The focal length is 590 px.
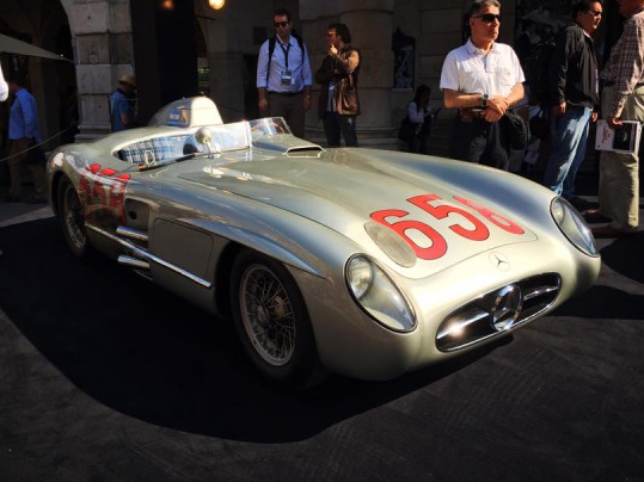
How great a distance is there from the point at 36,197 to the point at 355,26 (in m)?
4.37

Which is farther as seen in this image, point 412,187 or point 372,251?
point 412,187

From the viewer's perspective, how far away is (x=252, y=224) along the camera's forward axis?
7.31ft

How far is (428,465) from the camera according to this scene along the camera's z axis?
1.87m

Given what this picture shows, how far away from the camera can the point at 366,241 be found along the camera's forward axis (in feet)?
6.93

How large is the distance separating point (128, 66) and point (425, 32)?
6095mm

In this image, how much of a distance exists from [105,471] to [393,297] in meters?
1.07

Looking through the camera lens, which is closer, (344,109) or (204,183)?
(204,183)

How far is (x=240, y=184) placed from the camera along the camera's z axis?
103 inches

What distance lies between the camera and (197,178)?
279 centimetres

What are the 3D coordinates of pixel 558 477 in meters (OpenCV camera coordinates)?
(0.72, 0.72, 1.81)

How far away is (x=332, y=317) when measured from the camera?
196 centimetres

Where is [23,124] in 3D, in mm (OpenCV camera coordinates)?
(-3480, -1358, 6810)

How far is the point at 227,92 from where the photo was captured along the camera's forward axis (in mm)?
12432

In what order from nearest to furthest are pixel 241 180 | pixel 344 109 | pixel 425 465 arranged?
pixel 425 465 < pixel 241 180 < pixel 344 109

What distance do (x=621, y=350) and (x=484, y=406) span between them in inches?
33.6

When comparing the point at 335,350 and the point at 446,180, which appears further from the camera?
the point at 446,180

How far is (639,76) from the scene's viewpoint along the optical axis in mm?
4077

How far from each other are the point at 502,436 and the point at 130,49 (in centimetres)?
791

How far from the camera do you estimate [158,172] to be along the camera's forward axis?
300 cm

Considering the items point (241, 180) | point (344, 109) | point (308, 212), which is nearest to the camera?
point (308, 212)

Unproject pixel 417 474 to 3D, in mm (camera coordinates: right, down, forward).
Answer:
(295, 720, 1832)

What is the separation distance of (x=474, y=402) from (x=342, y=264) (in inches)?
31.4
